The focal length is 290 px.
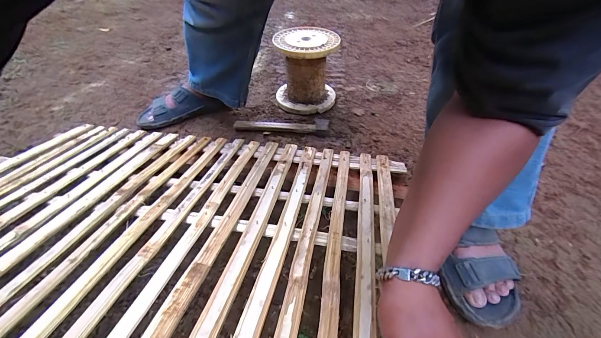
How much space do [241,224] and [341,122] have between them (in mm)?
518

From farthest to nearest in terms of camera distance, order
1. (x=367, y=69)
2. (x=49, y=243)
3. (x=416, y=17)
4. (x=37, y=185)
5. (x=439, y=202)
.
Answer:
(x=416, y=17) > (x=367, y=69) > (x=37, y=185) > (x=49, y=243) > (x=439, y=202)

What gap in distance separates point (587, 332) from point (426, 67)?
3.266ft

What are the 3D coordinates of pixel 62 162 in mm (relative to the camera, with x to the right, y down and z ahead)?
(-524, -14, 644)

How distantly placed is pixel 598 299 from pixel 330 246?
1.547 feet

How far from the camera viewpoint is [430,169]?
12.55 inches

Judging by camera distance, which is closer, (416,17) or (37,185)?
(37,185)

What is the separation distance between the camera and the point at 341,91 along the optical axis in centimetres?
104.4

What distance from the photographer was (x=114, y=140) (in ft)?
2.410

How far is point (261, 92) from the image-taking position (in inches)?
41.24

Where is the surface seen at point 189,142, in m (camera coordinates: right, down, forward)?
(-0.277, -0.066, 0.730)

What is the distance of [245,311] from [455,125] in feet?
1.037

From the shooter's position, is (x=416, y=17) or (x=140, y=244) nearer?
(x=140, y=244)

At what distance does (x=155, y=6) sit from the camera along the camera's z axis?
166.2 cm

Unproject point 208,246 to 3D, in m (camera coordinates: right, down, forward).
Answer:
(-0.134, 0.112, 0.424)

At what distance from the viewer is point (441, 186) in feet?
0.991

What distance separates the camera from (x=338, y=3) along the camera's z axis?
196.2cm

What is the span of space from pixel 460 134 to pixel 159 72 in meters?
1.183

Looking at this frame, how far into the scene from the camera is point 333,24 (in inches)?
63.24

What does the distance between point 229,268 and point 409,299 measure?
9.03 inches

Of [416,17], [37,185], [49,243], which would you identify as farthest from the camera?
[416,17]

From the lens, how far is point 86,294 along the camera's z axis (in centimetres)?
36.4

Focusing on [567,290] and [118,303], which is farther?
[567,290]
